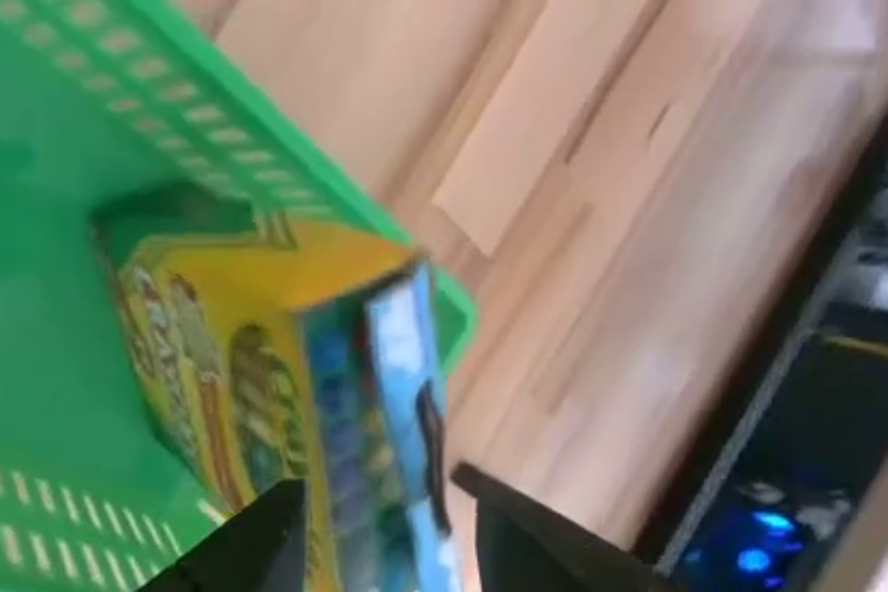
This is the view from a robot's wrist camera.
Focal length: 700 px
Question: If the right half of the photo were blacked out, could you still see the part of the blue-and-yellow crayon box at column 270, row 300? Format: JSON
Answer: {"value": "yes"}

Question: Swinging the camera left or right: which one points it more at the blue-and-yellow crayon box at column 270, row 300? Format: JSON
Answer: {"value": "left"}

